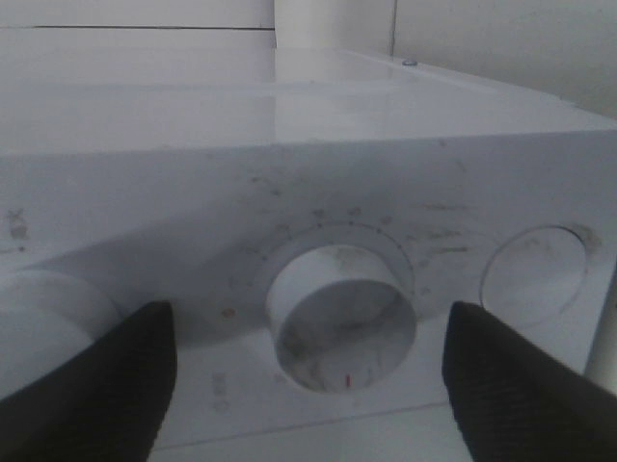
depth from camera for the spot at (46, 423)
Seen from the camera, the spot at (46, 423) lies at a depth of 6.8 cm.
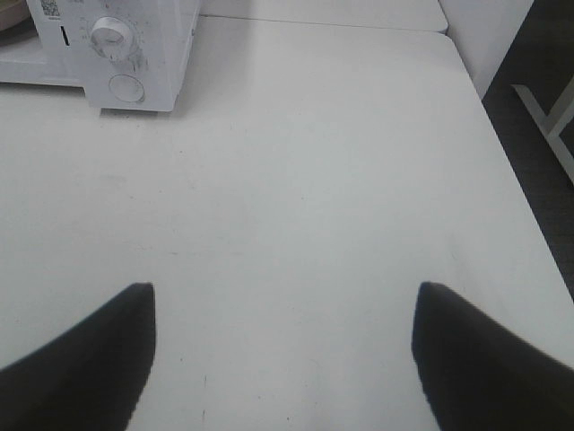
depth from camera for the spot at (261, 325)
Seen from the camera, the spot at (261, 325) lies at a depth of 36.9 cm.
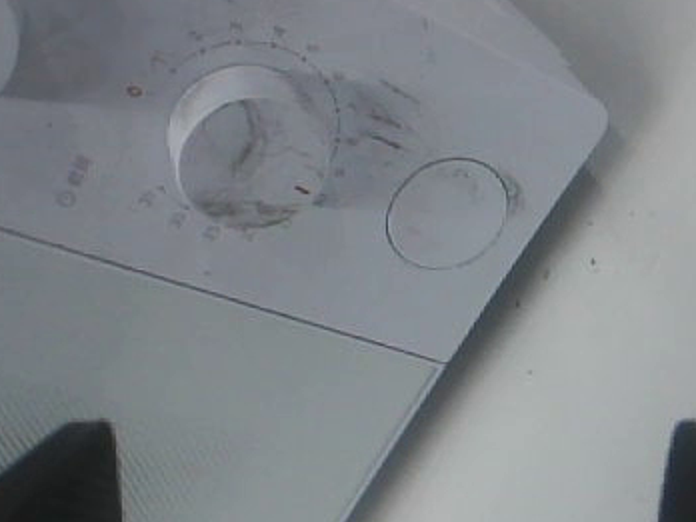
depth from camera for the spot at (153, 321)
Seen from the camera, the spot at (153, 321) lies at a depth of 27.5 cm.
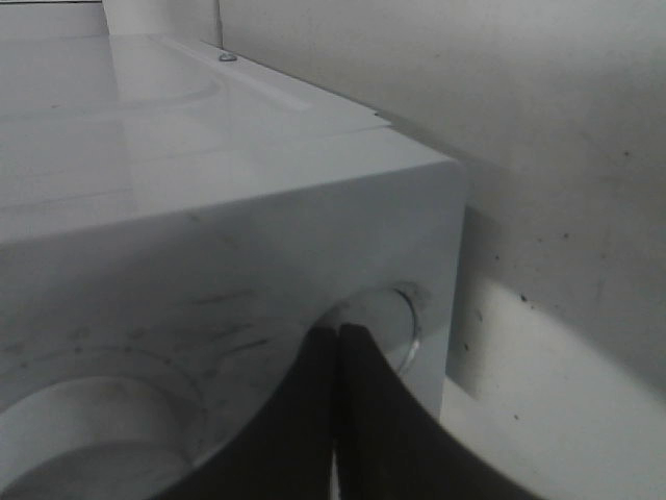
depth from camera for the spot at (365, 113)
Seen from the camera, the spot at (365, 113) lies at a depth of 15.6 cm.
